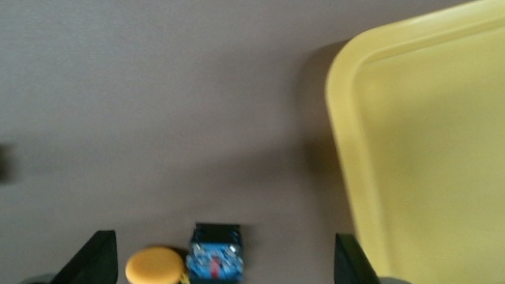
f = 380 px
(1) Where, right or left, would the yellow tray at (443, 99) be in a top-bottom flipped copy of the picture?
Solution: Right
(2) Of the gripper's left or right sides in the wrist camera view, which one lacks the yellow cap at (154, 269)?
Solution: Right
